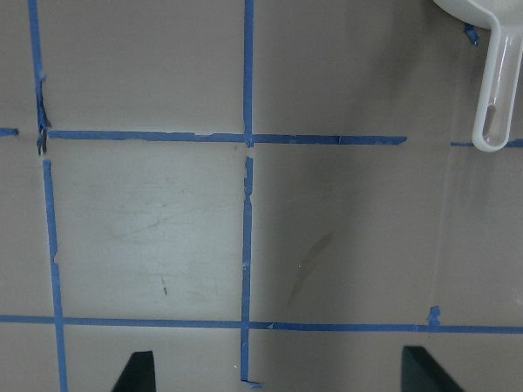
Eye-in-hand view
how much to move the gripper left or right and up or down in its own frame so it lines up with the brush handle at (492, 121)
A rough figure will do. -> 0.23 m to the right, 0.12 m up
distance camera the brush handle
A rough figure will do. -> 0.39 m
